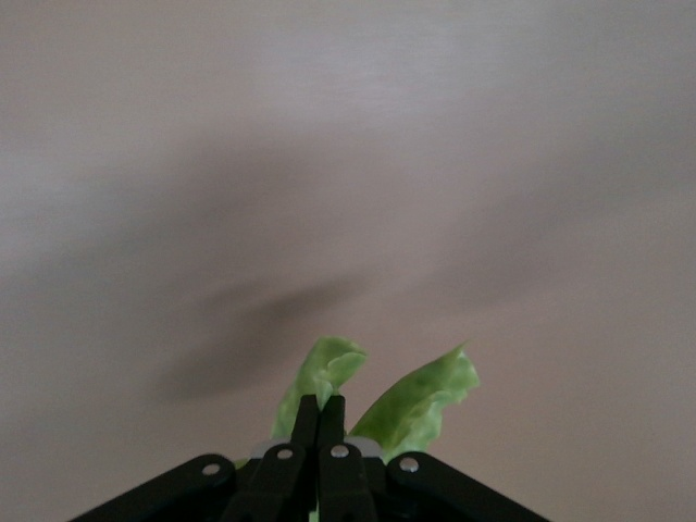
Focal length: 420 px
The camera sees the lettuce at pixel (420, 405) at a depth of 162 mm.
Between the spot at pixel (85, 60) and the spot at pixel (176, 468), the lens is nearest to the spot at pixel (176, 468).
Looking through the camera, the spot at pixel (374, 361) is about 377 mm away.
